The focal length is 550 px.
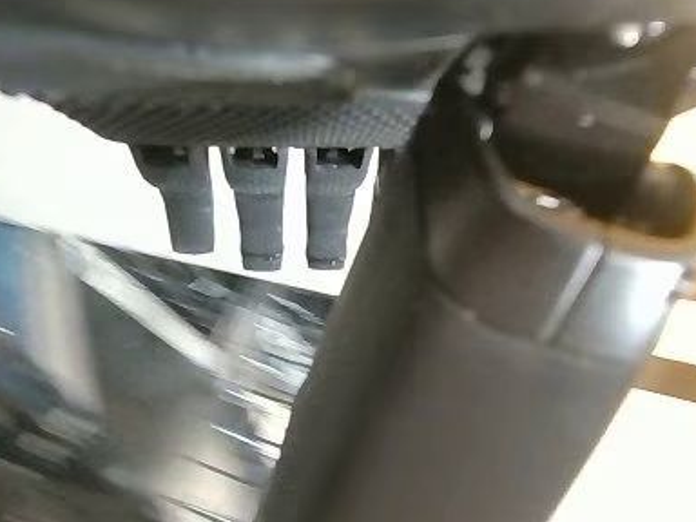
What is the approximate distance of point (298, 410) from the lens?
7.9 cm

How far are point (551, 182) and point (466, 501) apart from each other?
39mm

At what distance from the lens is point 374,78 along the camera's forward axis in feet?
0.211

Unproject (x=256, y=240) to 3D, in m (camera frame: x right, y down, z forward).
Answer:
(-0.030, -0.006, 0.176)

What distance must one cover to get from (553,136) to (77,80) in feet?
0.173

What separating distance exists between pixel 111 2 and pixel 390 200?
0.034 meters

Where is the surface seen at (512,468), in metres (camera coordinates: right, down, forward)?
(0.019, 0.025, 0.064)

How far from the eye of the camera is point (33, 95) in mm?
70

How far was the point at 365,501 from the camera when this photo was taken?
0.219 ft

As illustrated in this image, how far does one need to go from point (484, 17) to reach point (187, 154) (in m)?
0.080

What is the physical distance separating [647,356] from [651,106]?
0.025 metres

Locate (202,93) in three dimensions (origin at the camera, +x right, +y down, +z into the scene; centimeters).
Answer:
(-1.8, -2.0, 6.9)

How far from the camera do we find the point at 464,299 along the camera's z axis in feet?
0.183

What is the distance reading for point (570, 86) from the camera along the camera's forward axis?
0.057 metres

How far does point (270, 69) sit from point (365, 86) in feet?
0.037

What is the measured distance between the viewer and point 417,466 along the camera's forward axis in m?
0.064

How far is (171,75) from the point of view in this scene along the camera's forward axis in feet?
0.205

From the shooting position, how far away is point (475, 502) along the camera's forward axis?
0.066 meters
